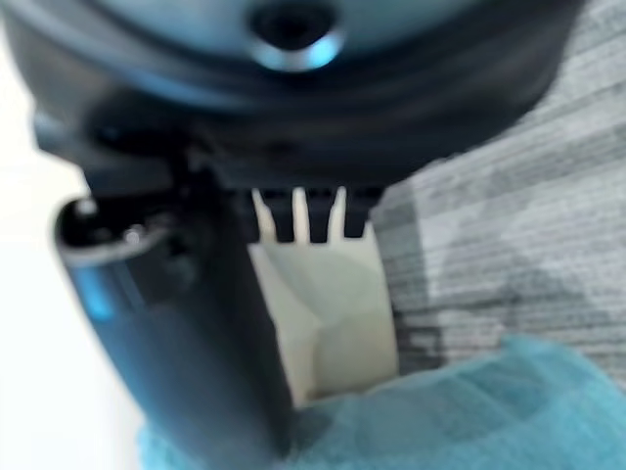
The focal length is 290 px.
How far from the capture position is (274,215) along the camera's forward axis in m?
0.12

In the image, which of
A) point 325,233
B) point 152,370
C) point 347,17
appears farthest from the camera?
point 325,233

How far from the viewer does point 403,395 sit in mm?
163

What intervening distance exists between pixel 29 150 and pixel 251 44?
160 mm

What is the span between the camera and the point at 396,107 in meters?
0.05

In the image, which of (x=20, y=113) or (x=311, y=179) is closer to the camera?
(x=311, y=179)

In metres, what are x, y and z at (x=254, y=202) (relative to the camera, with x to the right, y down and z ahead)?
(-0.022, -0.017, 0.114)

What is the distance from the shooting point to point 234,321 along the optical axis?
67mm

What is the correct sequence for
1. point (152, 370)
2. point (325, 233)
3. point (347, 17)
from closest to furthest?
point (347, 17), point (152, 370), point (325, 233)

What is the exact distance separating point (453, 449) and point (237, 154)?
0.15 meters

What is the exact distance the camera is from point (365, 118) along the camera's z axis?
0.05 metres

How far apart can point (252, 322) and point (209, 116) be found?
1.84 inches

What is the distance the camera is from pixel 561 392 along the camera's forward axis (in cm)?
15.0

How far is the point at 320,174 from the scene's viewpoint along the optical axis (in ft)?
0.20

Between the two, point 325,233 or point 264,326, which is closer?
point 264,326

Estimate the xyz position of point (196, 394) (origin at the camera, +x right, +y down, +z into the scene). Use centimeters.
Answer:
(-2.7, 3.4, 6.8)

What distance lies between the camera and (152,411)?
0.07 m

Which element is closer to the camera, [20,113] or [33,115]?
[33,115]

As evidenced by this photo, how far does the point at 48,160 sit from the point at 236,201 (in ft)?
0.35

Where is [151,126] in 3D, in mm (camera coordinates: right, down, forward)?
(-27, -20, 51)

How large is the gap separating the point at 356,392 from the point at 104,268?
0.23 meters

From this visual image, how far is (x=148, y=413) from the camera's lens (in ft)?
0.23
